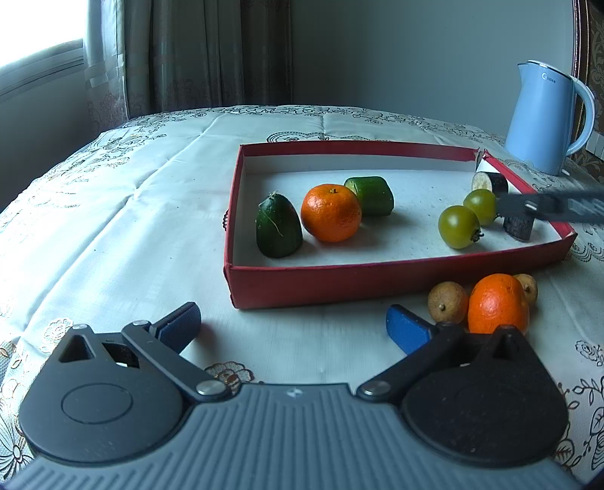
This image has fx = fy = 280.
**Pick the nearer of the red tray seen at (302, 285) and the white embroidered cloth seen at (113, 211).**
The red tray

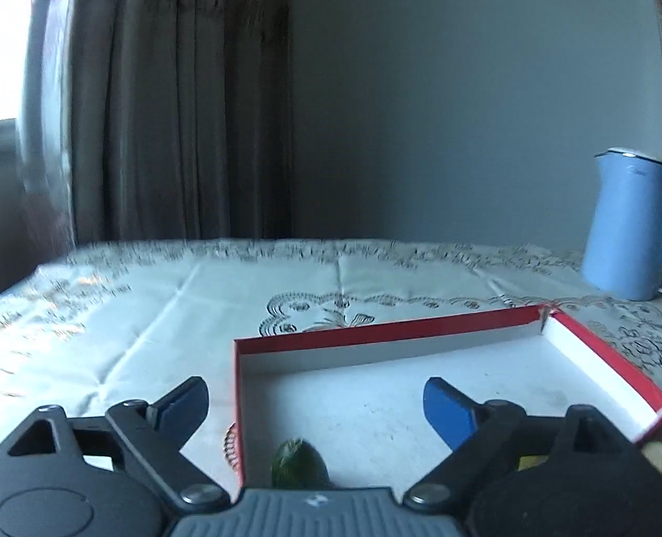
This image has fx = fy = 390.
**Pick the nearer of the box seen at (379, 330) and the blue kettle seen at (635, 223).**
The box

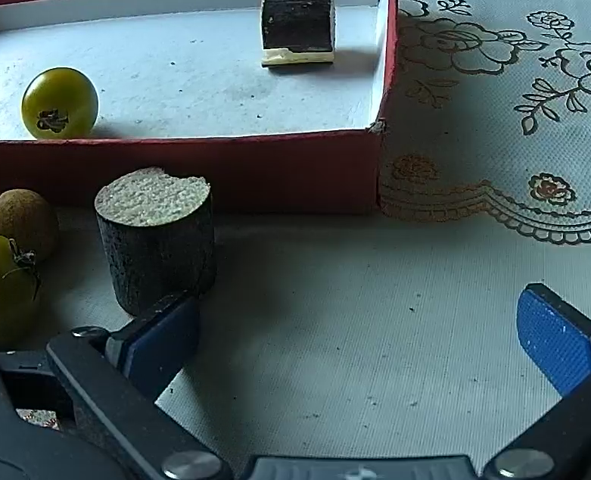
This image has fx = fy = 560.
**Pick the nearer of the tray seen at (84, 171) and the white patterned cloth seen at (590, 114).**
The tray

